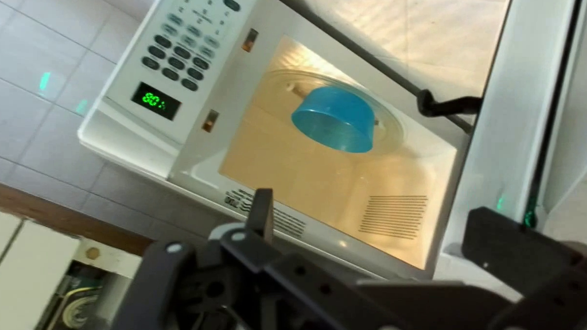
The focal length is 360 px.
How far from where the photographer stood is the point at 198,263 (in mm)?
111

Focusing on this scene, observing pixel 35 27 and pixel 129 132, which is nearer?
pixel 129 132

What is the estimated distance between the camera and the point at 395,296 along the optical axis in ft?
0.29

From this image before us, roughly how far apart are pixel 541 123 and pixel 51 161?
2.150 ft

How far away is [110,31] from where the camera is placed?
63.5 cm

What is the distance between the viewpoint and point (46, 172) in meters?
0.57

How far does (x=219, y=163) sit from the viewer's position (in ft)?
1.20

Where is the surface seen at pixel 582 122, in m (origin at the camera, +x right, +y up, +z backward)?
(0.110, 0.016, -0.134)

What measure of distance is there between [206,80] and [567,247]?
1.004 ft

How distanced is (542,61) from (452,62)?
322 mm

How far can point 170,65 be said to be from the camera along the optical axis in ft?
1.08

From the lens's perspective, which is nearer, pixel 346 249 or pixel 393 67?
pixel 346 249

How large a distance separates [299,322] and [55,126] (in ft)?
2.10

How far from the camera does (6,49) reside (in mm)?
570

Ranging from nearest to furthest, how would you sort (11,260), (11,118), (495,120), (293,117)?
(495,120) → (11,260) → (293,117) → (11,118)

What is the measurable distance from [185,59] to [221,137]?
8.3 cm

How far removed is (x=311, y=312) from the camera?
0.08 m

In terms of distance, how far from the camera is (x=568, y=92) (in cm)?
13.5

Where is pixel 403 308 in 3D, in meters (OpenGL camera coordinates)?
(0.026, -0.035, -0.085)

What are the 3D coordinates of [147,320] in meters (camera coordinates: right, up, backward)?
(-0.033, -0.035, -0.082)

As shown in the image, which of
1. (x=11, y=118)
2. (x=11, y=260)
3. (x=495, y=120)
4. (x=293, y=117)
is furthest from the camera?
(x=11, y=118)

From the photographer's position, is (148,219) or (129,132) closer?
(129,132)

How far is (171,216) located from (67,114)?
23.7 centimetres
